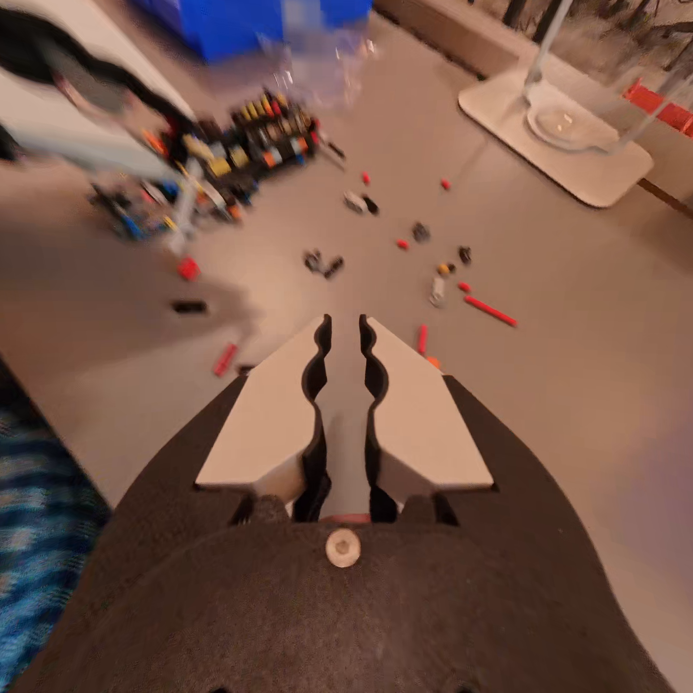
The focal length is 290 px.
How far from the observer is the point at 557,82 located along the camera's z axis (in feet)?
1.396

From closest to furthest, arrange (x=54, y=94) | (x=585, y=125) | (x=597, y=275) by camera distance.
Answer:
1. (x=54, y=94)
2. (x=597, y=275)
3. (x=585, y=125)

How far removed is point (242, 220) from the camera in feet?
0.831

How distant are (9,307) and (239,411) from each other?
23.5 cm

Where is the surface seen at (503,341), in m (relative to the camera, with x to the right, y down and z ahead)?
(0.131, -0.004, 0.241)

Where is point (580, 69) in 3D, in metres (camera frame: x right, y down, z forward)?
(1.727, -2.049, 2.148)

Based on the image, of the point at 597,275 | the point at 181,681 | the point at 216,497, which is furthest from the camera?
the point at 597,275

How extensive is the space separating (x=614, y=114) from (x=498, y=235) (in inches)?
13.20

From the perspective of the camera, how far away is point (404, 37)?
41.7 cm

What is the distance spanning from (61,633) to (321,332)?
9.5cm

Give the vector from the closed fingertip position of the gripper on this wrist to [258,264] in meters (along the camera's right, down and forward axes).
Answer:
(-0.073, -0.052, 0.086)

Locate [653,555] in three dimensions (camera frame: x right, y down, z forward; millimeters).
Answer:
(204, 139, 193)

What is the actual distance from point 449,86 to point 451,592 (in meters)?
0.523

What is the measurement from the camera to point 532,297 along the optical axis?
0.264 metres

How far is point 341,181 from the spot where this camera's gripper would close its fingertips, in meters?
0.202

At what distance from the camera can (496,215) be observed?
30.0cm

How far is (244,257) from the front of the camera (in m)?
0.239

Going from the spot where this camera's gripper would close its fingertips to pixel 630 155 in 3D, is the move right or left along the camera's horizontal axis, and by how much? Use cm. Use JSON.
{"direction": "right", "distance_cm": 35.9}

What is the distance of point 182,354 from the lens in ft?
0.661

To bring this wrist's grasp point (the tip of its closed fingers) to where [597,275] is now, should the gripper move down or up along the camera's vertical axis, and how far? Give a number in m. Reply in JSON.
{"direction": "up", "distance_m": 0.054}

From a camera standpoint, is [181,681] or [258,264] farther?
[258,264]

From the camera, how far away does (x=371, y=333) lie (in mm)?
118

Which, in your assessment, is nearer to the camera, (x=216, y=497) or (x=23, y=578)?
(x=216, y=497)

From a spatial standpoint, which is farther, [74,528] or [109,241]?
[109,241]

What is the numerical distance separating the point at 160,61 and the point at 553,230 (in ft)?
1.524

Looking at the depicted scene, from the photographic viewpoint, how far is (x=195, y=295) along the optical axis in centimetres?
22.0

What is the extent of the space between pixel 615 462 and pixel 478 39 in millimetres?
602
